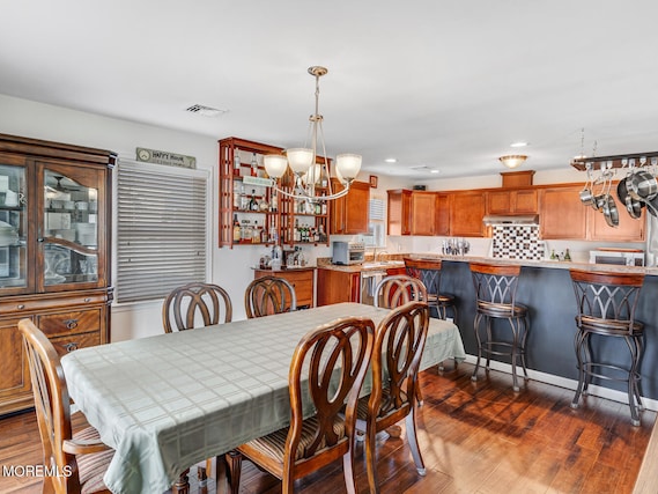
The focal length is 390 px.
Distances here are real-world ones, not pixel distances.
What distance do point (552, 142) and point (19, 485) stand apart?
5.37m

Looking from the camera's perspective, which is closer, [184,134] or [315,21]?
[315,21]

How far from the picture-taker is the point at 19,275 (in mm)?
2921

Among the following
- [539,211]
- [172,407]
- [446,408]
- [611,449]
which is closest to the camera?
[172,407]

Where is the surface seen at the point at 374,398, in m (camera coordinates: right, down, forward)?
(0.22, 0.74, 1.92)

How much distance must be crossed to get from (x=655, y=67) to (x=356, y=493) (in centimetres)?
302

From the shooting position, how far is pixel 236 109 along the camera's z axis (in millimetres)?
3392

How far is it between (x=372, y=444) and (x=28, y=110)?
3.69 meters

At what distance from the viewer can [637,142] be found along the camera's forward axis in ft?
14.1

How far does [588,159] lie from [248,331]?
3094 mm

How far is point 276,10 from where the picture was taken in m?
1.89

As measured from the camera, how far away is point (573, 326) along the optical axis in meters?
3.70

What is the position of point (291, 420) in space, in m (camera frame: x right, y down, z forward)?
(-0.15, 0.70, 1.59)

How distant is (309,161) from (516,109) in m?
1.94

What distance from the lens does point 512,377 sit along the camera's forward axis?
3.75 meters

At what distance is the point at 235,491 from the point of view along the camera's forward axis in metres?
1.81

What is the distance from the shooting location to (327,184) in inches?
115

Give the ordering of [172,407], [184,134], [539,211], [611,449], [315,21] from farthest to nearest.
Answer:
[539,211]
[184,134]
[611,449]
[315,21]
[172,407]

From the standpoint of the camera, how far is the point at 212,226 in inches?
176

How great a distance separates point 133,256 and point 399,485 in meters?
3.18

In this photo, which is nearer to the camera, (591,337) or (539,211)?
(591,337)

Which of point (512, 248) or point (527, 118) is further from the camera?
point (512, 248)

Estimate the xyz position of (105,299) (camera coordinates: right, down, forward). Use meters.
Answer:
(-1.88, 0.44, 3.29)
